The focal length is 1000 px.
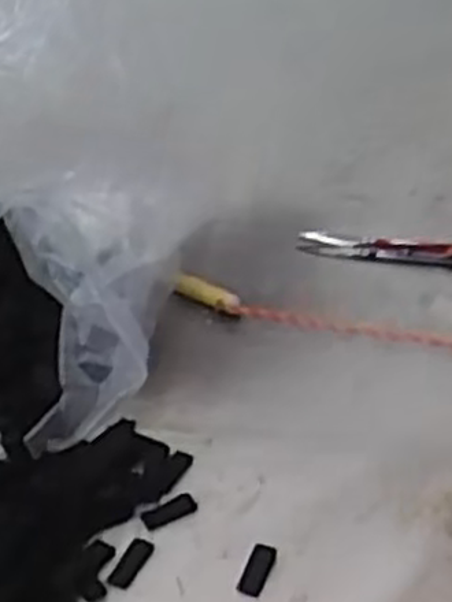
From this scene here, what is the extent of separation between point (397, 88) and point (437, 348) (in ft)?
1.074

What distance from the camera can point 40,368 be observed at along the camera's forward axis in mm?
515

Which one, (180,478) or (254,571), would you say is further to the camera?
(180,478)

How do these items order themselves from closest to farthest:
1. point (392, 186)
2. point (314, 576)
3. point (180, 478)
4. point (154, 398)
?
1. point (314, 576)
2. point (180, 478)
3. point (154, 398)
4. point (392, 186)

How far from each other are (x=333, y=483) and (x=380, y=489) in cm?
2.2

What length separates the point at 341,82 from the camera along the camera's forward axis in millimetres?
794

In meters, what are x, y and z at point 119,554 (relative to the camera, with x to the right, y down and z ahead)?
(-0.048, 0.115, 0.447)

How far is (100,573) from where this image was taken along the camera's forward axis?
43.7 cm

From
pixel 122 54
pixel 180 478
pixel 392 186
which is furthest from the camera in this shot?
pixel 392 186

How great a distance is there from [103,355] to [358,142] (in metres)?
0.311

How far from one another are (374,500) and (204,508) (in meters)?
0.079

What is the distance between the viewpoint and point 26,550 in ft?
1.414

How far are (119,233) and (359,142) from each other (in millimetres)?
250

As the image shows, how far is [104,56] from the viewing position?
2.020 ft

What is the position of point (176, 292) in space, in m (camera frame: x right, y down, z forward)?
(-0.031, -0.005, 0.612)

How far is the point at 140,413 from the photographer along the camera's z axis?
52.4 centimetres

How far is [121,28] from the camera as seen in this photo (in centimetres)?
63.4

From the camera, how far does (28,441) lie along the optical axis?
48.4cm

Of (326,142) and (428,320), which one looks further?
(326,142)

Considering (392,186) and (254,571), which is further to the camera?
(392,186)

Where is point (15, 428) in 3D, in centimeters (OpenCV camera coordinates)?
(-10.5, 6.4, 49.1)

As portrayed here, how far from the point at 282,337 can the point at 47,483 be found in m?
0.175

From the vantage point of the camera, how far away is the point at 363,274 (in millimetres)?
629
